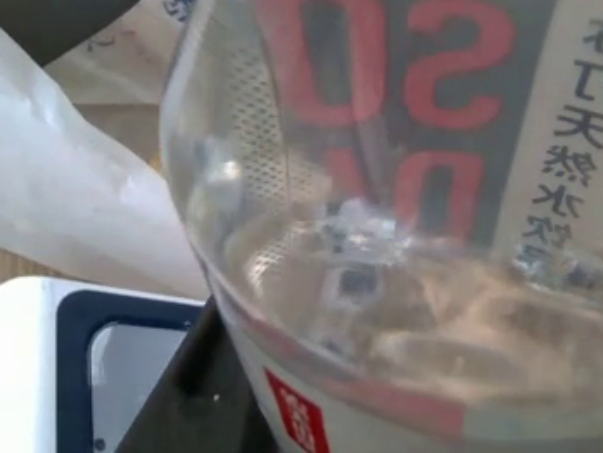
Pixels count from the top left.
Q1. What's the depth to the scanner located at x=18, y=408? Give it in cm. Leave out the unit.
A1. 16.4

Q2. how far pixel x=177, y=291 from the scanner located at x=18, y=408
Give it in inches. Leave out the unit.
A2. 3.5

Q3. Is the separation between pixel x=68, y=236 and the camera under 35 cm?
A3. yes

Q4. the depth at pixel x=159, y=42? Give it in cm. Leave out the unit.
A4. 35.6

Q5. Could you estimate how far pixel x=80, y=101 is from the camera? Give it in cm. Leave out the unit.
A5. 31.5

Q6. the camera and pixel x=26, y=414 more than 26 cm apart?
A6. no

